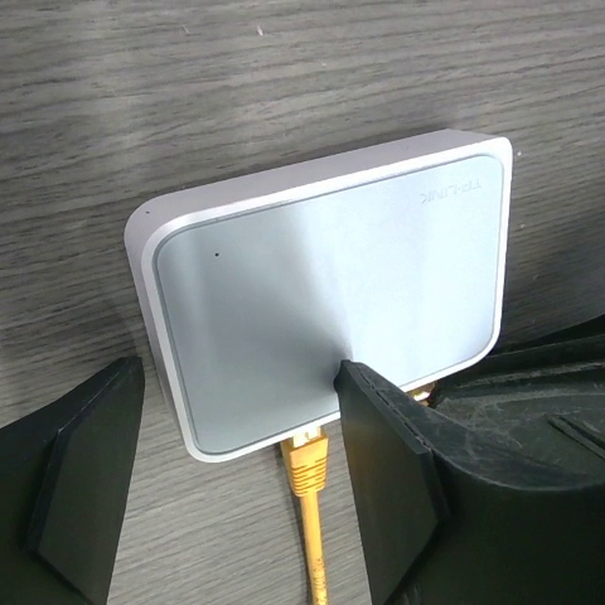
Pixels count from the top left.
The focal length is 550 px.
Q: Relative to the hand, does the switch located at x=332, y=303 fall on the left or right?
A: Right
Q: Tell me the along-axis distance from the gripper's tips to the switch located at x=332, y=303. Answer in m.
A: Roughly 0.008 m
